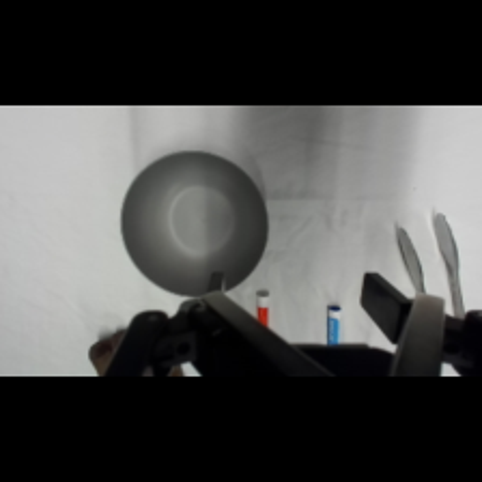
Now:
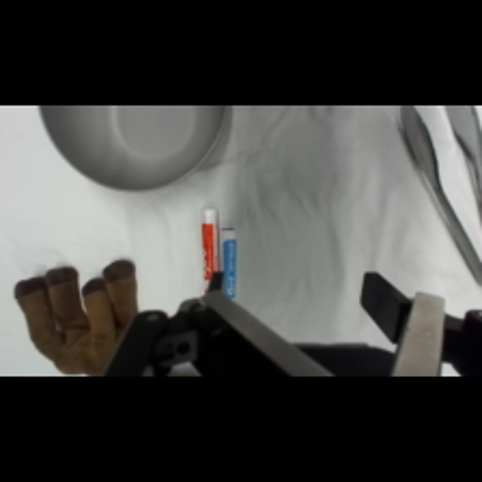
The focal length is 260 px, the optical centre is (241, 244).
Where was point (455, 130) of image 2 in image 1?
[440, 245]
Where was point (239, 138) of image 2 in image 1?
[270, 241]
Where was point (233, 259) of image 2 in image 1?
hidden
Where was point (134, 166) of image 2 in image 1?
[185, 261]
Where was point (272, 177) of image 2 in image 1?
[293, 271]
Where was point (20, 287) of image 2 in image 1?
[94, 350]
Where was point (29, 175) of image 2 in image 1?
[97, 258]
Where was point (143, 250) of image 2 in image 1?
hidden
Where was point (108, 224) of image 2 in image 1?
[160, 299]
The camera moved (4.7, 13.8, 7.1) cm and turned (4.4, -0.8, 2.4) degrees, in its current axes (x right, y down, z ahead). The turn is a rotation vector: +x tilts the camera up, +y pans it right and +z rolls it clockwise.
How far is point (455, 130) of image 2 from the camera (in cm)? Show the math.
Match in image 1: (440, 245)
Lens distortion: small
Corrected for the turn = (440, 245) rotated by (-4.4, 0.8, -2.4) degrees = (447, 257)
Parallax in y = 257 - 130 = 127 px
Pixels from centre = 257 - 244 = 13 px
Depth = (focal length · move down - pixels from centre · move ahead) / parallax = (260 · 13.8 - 13 · 7.1) / 127 = (3588 - 92.3) / 127 = 3495.7 / 127 = 27.5 cm
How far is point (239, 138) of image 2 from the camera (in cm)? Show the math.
Match in image 1: (270, 241)
Lens distortion: small
Corrected for the turn = (270, 241) rotated by (-4.4, 0.8, -2.4) degrees = (274, 260)
Parallax in y = 260 - 138 = 122 px
Pixels from centre = 260 - 244 = 16 px
Depth = (focal length · move down - pixels from centre · move ahead) / parallax = (260 · 13.8 - 16 · 7.1) / 122 = (3588 - 113.6) / 122 = 3474.4 / 122 = 28.5 cm
